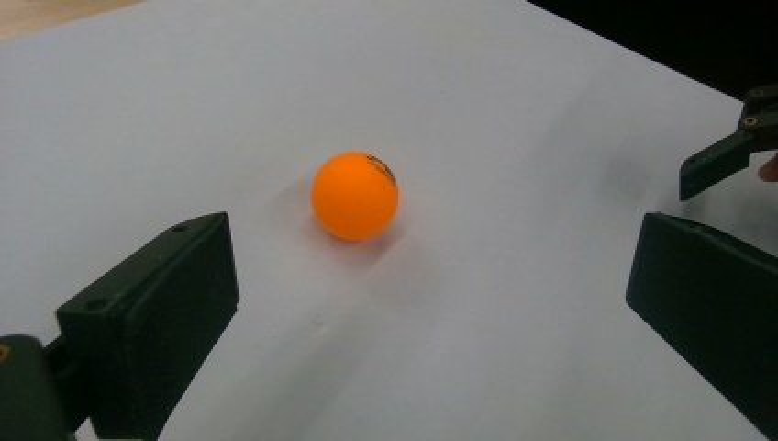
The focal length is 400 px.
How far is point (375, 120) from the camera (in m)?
0.251
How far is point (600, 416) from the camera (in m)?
0.165
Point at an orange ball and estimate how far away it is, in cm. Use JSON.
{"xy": [355, 193], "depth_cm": 17.0}
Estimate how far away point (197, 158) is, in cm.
20.6
